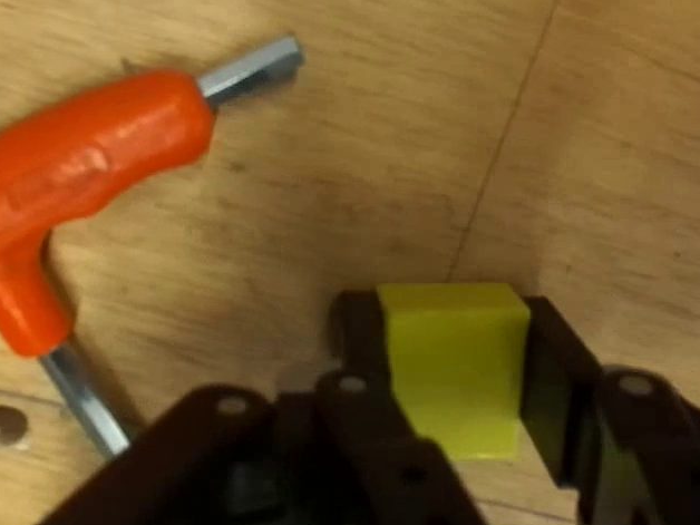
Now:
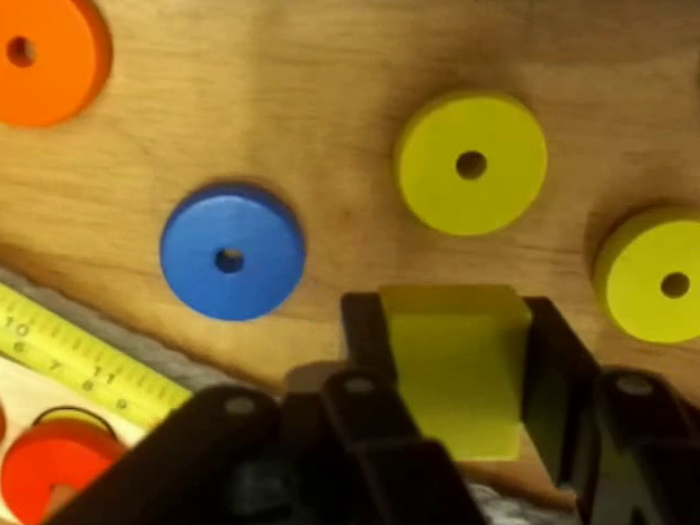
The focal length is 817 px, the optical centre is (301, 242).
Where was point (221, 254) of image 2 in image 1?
out of view
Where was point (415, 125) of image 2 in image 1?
out of view
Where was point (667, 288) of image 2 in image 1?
out of view
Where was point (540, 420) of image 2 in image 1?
on the gripper
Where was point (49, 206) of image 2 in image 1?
out of view
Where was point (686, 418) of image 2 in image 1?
on the gripper
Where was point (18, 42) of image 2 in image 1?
out of view
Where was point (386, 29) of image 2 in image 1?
out of view
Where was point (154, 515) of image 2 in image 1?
on the gripper
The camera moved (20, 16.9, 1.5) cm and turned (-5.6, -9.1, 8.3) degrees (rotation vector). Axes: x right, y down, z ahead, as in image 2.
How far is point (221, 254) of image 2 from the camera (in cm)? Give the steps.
In image 1: out of view, so can't triangulate
Estimated depth ≈ 21.9 cm
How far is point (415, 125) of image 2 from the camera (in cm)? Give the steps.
In image 1: out of view, so can't triangulate
Estimated depth ≈ 19.8 cm
